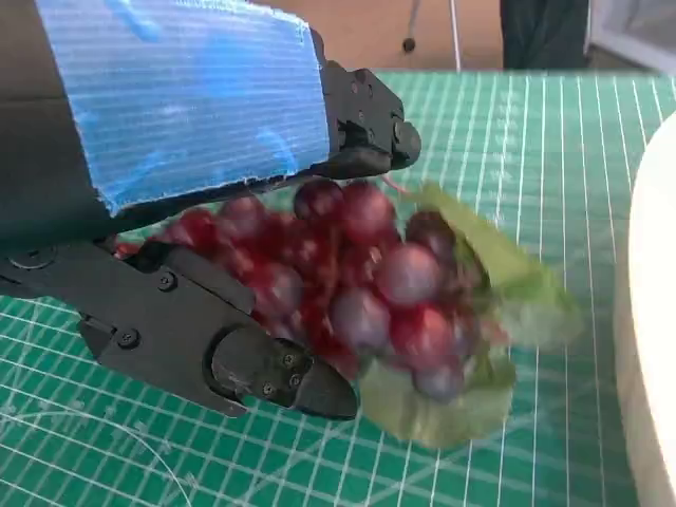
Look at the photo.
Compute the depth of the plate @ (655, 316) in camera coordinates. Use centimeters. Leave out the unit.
9.9
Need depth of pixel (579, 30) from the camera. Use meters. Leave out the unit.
1.278
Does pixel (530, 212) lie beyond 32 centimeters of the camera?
nope
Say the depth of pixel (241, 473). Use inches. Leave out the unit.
5.6
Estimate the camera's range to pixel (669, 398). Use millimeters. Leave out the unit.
86
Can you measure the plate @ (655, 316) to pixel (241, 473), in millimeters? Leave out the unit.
133
